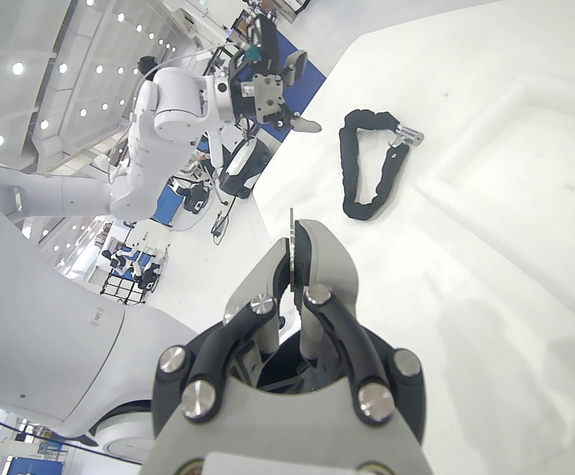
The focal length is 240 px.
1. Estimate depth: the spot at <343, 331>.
7.4 centimeters.
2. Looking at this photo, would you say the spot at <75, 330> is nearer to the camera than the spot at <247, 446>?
No.
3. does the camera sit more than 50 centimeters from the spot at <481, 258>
No.
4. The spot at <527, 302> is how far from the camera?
19.6 centimeters.
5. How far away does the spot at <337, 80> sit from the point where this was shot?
67.8 centimeters.
